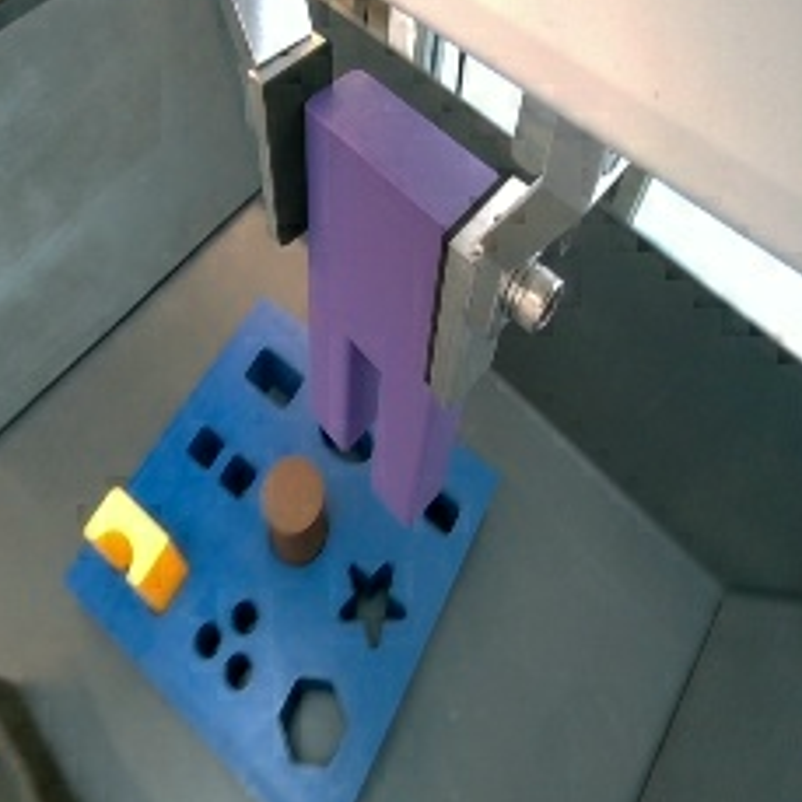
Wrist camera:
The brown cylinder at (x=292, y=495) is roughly 3.8 cm across.
